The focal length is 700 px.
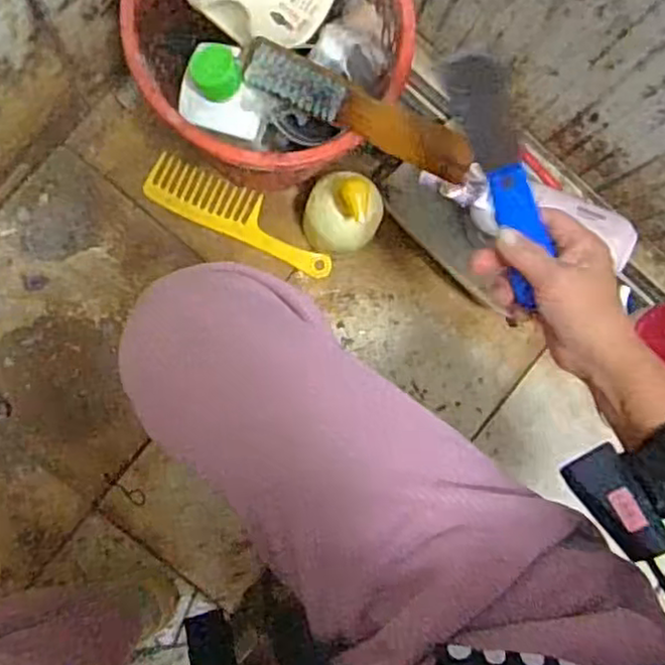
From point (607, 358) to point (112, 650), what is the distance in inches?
25.62

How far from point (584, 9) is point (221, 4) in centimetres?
31.6

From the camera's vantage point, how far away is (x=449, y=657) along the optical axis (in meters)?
0.37

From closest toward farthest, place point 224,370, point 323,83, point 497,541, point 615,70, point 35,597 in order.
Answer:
point 497,541 → point 224,370 → point 323,83 → point 615,70 → point 35,597

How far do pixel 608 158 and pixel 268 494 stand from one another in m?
0.55

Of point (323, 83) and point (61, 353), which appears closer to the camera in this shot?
point (323, 83)

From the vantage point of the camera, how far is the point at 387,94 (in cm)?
62.5

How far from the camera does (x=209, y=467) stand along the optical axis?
0.45 m

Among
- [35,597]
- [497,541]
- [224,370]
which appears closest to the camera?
[497,541]

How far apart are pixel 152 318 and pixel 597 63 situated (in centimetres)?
48.6

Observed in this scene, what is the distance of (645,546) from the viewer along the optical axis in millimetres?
400

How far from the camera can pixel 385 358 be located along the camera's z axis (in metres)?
0.86

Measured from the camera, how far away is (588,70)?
674 mm

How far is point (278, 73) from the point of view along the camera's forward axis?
23.45 inches

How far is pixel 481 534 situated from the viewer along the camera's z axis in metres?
0.39

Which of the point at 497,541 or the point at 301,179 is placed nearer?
the point at 497,541

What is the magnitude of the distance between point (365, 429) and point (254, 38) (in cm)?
37.5

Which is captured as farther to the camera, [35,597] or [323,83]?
[35,597]

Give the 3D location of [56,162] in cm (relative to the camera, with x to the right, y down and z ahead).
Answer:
(-32.4, -19.9, 82.9)

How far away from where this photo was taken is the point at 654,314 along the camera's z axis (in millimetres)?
698

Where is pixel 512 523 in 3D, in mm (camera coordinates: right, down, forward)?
(103, 109, 397)

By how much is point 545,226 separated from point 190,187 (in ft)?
1.64

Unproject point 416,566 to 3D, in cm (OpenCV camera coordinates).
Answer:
(4.8, 13.4, 39.5)
